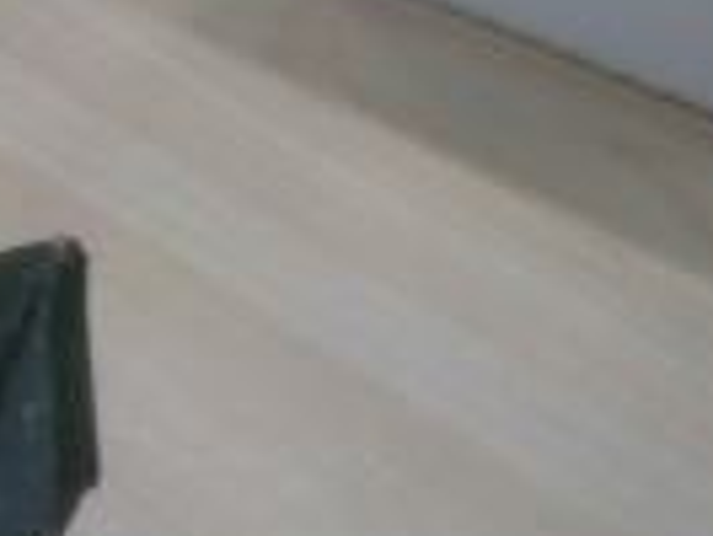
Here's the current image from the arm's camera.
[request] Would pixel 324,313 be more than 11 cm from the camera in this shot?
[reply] Yes
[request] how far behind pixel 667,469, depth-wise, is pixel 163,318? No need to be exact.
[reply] 3 cm
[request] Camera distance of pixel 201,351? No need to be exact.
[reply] 20 cm
